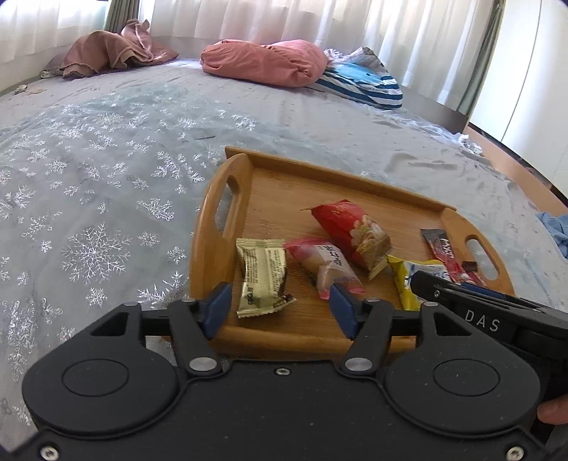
- In this picture, how far from the camera is the spot at (x=458, y=229)? (Unit: cm) Answer in JSON.
- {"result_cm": 33.5}
- Tell me how far into the scene the gold packet at (x=263, y=275) sits, measured from the camera. (Unit: cm) Answer in JSON.
- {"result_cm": 18.9}
- I'd like the distance from the camera to the spot at (x=204, y=190). (Unit: cm) Answer in JSON.
- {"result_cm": 27.3}
- How far away from the viewer does the grey snowflake bedspread at (x=89, y=184) sit? (Unit: cm) Answer in JSON.
- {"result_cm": 23.2}
